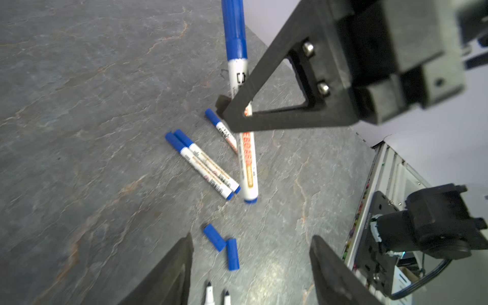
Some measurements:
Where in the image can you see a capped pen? (246, 158)
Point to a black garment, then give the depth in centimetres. This image doesn't seem to have a black garment in it.
